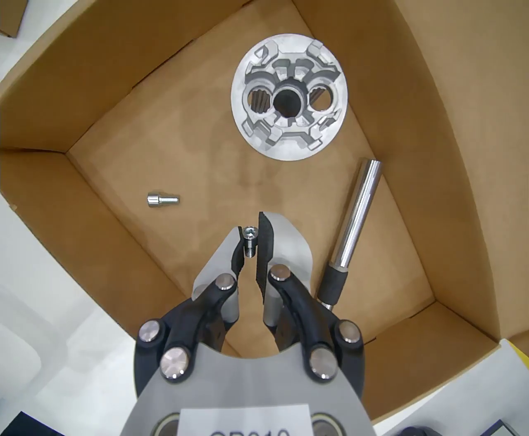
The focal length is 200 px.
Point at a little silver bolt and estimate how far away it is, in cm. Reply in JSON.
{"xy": [162, 200], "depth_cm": 15.7}
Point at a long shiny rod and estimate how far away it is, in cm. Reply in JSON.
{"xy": [355, 215], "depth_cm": 15.8}
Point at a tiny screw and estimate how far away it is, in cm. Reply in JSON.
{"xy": [250, 241], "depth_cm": 11.8}
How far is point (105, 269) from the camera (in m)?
0.131
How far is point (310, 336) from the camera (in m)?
0.064
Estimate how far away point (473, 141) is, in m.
0.092
